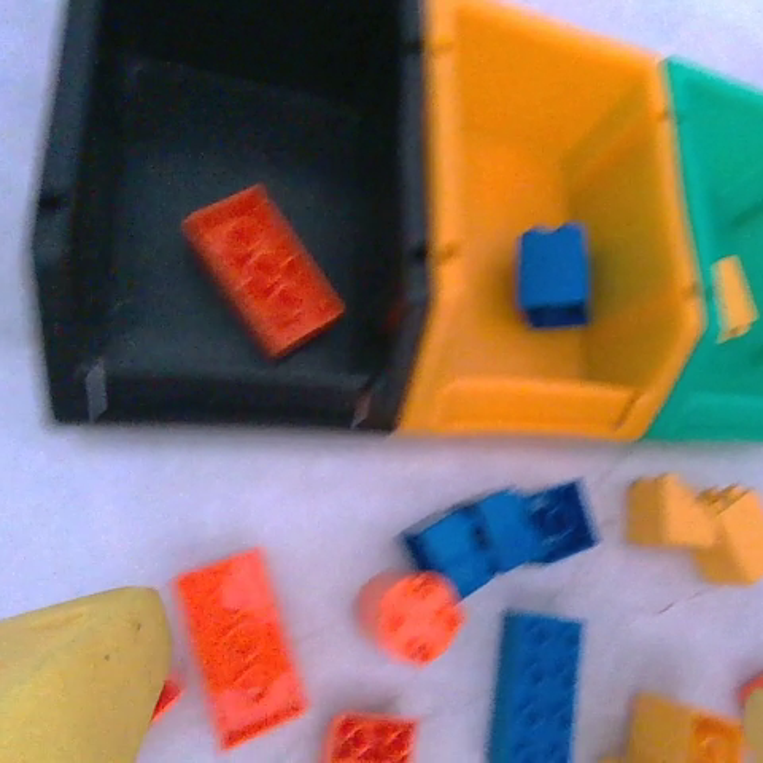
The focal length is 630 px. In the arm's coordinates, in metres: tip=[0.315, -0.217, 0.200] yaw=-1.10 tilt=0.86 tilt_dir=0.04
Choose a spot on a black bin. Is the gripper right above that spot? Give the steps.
Black bin: at (70, 239)
Going straight down, the gripper lands at: (282, 596)
Offset right in the image ≈ -0.080 m
Offset up in the image ≈ 0.100 m
Image right, in the arm's axes = (cos(yaw), sin(yaw)) = (cos(-1.10), sin(-1.10)) = (0.454, -0.891)
Image up, in the arm's axes = (-sin(yaw), cos(yaw)) = (0.891, 0.454)
Move = offset right × image right + offset up × image up = -0.080 × (0.454, -0.891) + 0.100 × (0.891, 0.454) = (0.053, 0.117) m
Goal = tip + move = (0.315, -0.217) + (0.053, 0.117) = (0.368, -0.100) m
Length of the move = √(0.053² + 0.117²) = 0.128 m
Lined up (within 0.02 m)? 0.128 ≥ 0.02, so no
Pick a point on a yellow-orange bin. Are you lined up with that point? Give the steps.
Yellow-orange bin: at (515, 398)
Going straight down, the gripper lands at: (282, 596)
Offset right in the image ≈ 0.080 m
Offset up in the image ≈ 0.078 m
Image right, in the arm's axes = (cos(yaw), sin(yaw)) = (cos(-1.10), sin(-1.10)) = (0.454, -0.891)
Image up, in the arm's axes = (-sin(yaw), cos(yaw)) = (0.891, 0.454)
Move = offset right × image right + offset up × image up = 0.080 × (0.454, -0.891) + 0.078 × (0.891, 0.454) = (0.106, -0.036) m
Goal = tip + move = (0.315, -0.217) + (0.106, -0.036) = (0.421, -0.253) m
Length of the move = √(0.106² + (-0.036)²) = 0.112 m
Lined up (within 0.02 m)? 0.112 ≥ 0.02, so no
